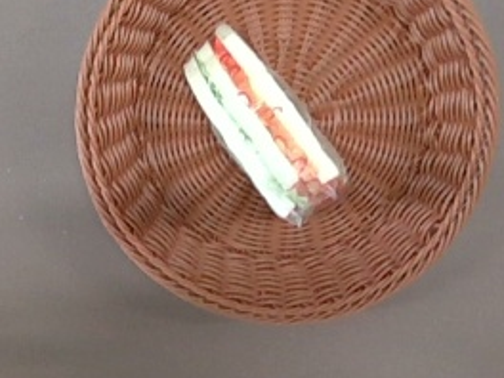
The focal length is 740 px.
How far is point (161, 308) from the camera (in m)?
0.610
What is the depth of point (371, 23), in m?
0.534
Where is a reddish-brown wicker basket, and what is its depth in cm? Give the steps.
Position in the image: (350, 8)
Opposite edges: (77, 111), (497, 111)
Size in the image = 497 − 77 = 420 px
Real size ≈ 28.9 cm
Depth = focal length × real size / size in the image = 740 × 28.9 / 420 = 50.9 cm
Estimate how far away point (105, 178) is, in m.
0.528
